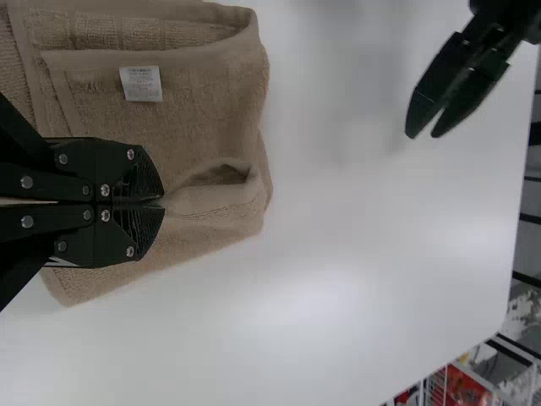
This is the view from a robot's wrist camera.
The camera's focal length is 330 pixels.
Q: How far off is the towel at pixel (199, 135) from the white tag at pixel (141, 84) (centimetres)? Roughly is fine. Answer in JSON.
A: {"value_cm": 6}
Q: Edge to edge, how wide is the white tag (centimetres)? Roughly is fine. Answer in JSON.
A: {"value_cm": 3}
Q: Checking: how far is the towel at pixel (199, 135) from my camera right now (centimetres)? Roughly is fine. Answer in JSON.
A: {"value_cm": 30}
Q: Depth of the white tag from the viewer (centimetres)? Roughly is fine. Answer in JSON.
A: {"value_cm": 27}
